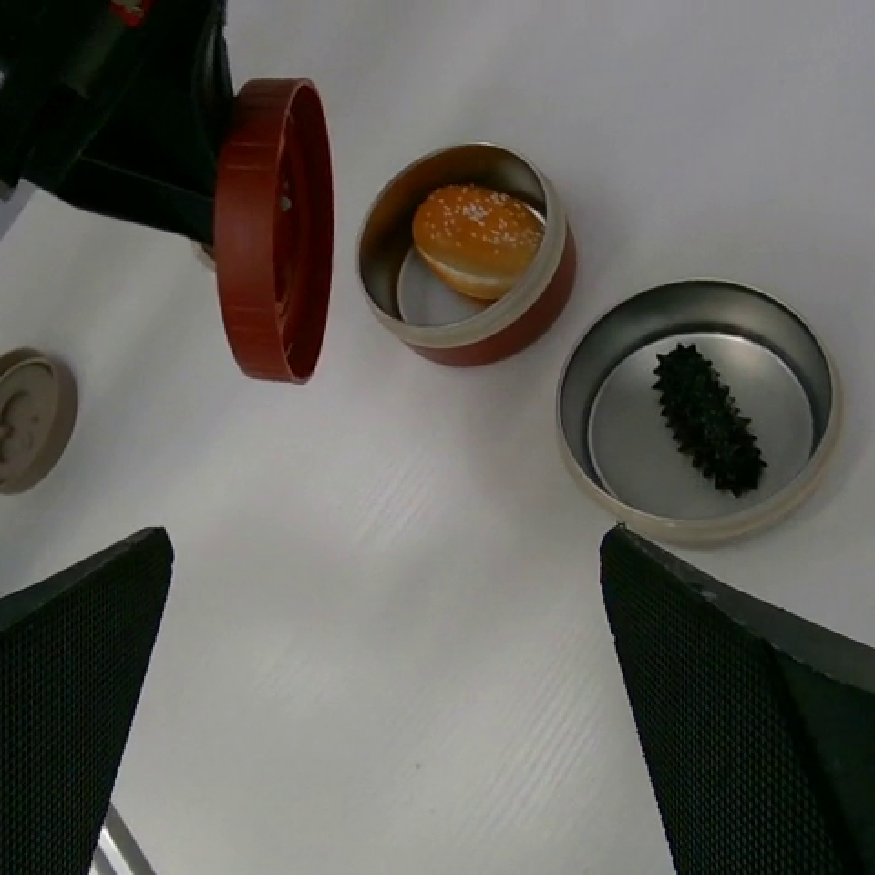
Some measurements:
Compared with the jaws, the red round lid at (x=276, y=183) is off to the left.
The camera is separated from the red round lid at (x=276, y=183) by 230mm.
